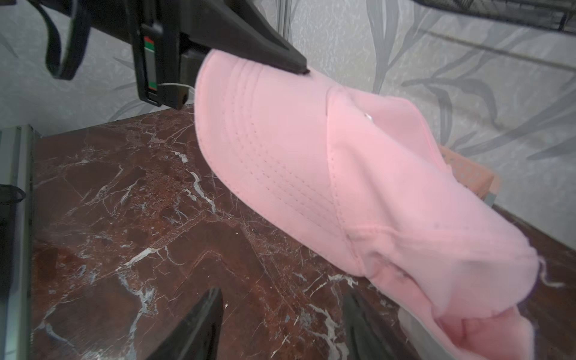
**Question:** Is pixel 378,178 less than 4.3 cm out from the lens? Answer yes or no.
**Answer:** no

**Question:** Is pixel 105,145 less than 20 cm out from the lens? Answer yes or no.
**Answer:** no

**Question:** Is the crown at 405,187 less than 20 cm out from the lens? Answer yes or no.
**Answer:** yes

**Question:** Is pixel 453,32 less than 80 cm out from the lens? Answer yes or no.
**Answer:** yes

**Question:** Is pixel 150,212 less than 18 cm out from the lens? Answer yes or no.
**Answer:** no

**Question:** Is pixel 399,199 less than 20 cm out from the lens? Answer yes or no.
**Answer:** yes

